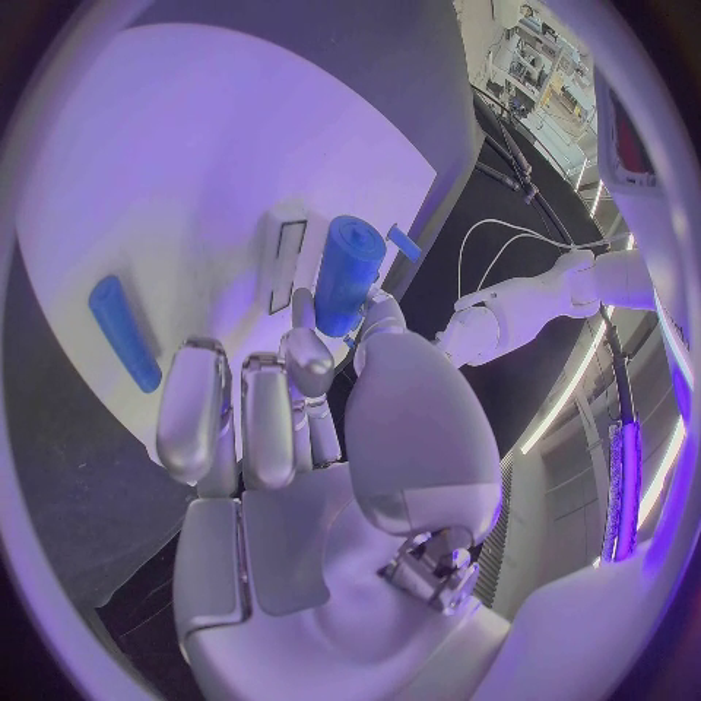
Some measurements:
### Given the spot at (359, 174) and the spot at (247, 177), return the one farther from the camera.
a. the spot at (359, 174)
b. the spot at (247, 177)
a.

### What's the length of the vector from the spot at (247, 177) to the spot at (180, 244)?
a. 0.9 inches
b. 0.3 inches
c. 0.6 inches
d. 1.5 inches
d.

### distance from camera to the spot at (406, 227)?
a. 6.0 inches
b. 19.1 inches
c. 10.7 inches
c.

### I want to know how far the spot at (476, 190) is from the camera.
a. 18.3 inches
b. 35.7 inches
a.

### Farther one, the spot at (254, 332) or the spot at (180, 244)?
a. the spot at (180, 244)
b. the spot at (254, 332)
b.

